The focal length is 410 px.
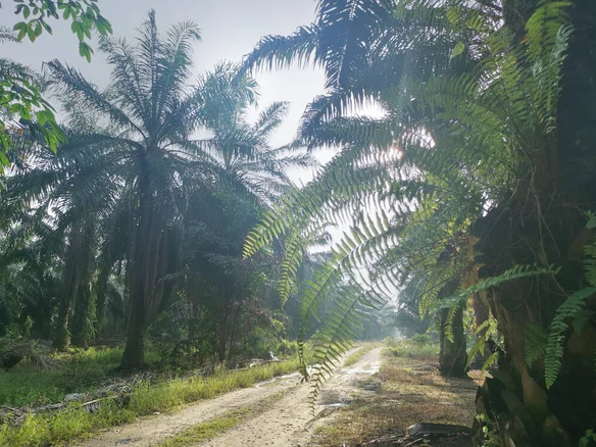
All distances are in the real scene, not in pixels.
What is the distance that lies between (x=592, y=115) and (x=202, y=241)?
11378 mm

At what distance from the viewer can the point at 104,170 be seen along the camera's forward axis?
10690 mm

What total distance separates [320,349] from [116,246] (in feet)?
41.7

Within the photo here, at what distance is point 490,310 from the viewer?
2380 mm

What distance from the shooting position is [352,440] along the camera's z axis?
14.2ft

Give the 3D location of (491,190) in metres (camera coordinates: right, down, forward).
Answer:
(0.98, -0.17, 2.09)

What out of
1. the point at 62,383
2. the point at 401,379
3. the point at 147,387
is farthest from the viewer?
the point at 401,379

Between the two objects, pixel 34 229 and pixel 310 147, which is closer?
pixel 310 147

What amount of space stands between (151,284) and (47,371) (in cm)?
359

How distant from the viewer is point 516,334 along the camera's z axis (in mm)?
1954

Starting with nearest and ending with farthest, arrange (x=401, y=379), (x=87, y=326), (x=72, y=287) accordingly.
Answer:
1. (x=401, y=379)
2. (x=72, y=287)
3. (x=87, y=326)

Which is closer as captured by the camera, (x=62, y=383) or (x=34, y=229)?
(x=62, y=383)

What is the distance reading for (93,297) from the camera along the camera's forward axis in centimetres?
1824

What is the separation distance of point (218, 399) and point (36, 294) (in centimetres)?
2081

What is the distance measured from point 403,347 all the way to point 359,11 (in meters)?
26.7

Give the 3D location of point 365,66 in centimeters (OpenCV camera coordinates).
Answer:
(104, -240, 635)

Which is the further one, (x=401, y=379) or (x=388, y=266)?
(x=401, y=379)

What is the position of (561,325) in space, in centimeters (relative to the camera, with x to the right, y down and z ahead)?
(93, 36, 147)

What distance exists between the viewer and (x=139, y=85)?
1174 cm

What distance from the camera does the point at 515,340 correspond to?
6.46ft

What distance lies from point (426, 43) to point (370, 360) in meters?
17.3

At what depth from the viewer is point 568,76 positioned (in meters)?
2.01

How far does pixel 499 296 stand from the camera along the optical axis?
77.0 inches
